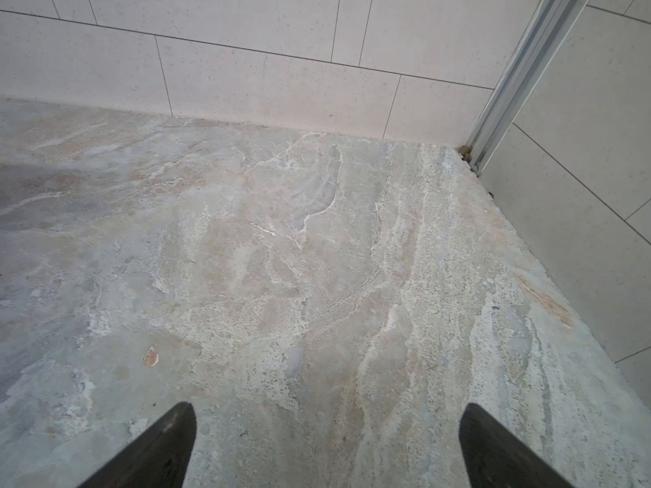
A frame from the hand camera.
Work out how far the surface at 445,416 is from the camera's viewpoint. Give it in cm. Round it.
Approx. 16 cm

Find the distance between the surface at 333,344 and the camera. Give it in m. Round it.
Approx. 0.18 m

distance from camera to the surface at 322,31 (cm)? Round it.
Approx. 33 cm

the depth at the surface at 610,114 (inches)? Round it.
Approx. 11 in

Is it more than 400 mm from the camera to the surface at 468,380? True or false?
False

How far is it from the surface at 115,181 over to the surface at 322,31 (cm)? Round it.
Approx. 28 cm

